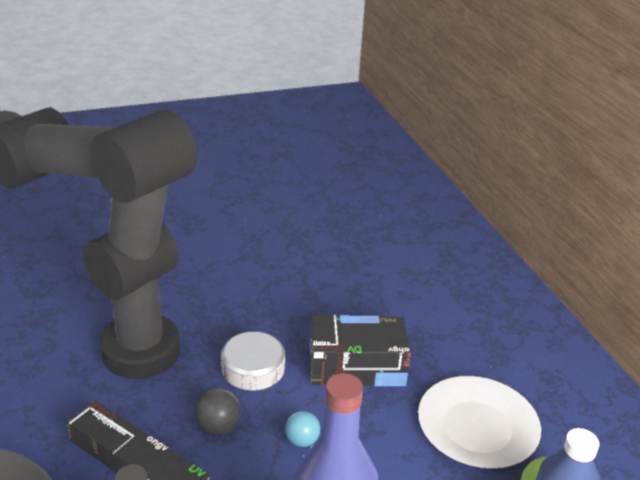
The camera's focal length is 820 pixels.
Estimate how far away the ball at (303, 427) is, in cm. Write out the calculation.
True size ≈ 4.1 cm
Edges: (290, 441), (314, 417)
Size in pixels = √((314 - 290)² + (441 - 417)²) = 34 px
Depth = focal length × true size / size in pixels = 820 × 4.1 / 34 = 98.9 cm
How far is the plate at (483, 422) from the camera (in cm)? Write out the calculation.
True size ≈ 15.3 cm
Edges: (420, 402), (538, 441)
Size in pixels = √((538 - 420)² + (441 - 402)²) = 124 px
Depth = focal length × true size / size in pixels = 820 × 15.3 / 124 = 101.2 cm
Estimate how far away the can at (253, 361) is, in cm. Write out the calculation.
True size ≈ 8.2 cm
Edges: (222, 361), (284, 361)
Size in pixels = 284 - 222 = 62 px
Depth = focal length × true size / size in pixels = 820 × 8.2 / 62 = 108.5 cm
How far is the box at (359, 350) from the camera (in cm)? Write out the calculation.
True size ≈ 13.0 cm
Edges: (310, 350), (409, 350)
Size in pixels = 409 - 310 = 99 px
Depth = focal length × true size / size in pixels = 820 × 13.0 / 99 = 107.7 cm
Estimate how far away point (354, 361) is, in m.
1.074
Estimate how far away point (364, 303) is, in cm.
124.5
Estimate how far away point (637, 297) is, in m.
1.100
